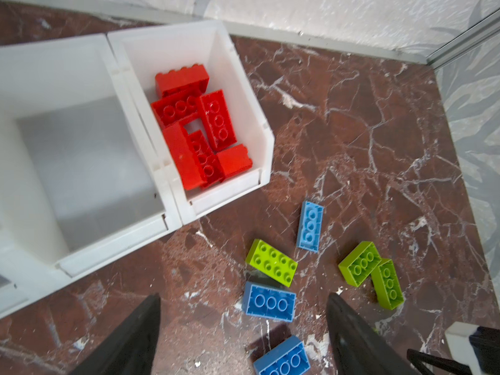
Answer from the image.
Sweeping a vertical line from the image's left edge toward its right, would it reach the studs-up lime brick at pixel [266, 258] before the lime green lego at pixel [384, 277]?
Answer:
yes
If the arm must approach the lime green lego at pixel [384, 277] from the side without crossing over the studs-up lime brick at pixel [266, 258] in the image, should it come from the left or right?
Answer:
right
